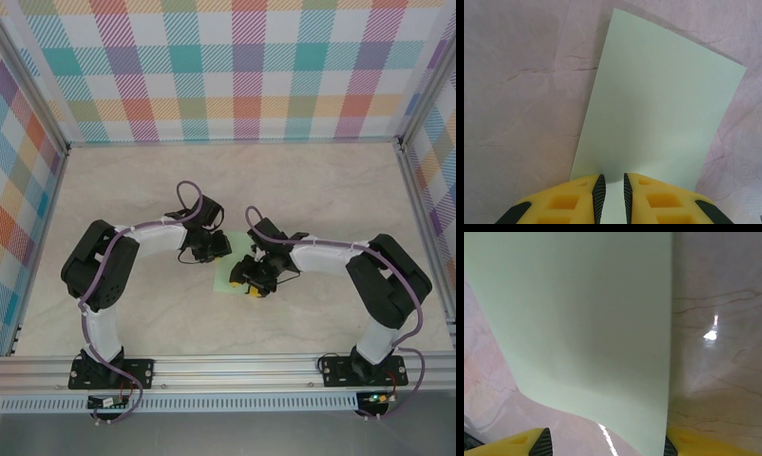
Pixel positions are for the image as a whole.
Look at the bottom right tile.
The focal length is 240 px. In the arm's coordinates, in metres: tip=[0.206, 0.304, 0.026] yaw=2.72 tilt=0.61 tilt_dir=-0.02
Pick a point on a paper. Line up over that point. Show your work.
Paper: at (583, 312)
Spot straight below the gripper: (621, 411)
Error right in the image ≈ -0.016 m
Error up in the image ≈ 0.045 m
Image right, in the arm's axes = (cos(yaw), sin(yaw)) = (cos(2.72), sin(2.72)) = (-0.912, 0.409)
Image up, in the arm's axes = (-sin(yaw), cos(yaw)) = (-0.409, -0.912)
Move = error right × image right + error up × image up = -0.016 × (-0.912, 0.409) + 0.045 × (-0.409, -0.912) = (-0.004, -0.048) m
Goal = tip + move = (0.206, 0.304) + (-0.004, -0.048) = (0.202, 0.256) m
Length of the move = √((-0.004)² + (-0.048)²) = 0.048 m
Already lined up (within 0.02 m)? 0.048 ≥ 0.02, so no
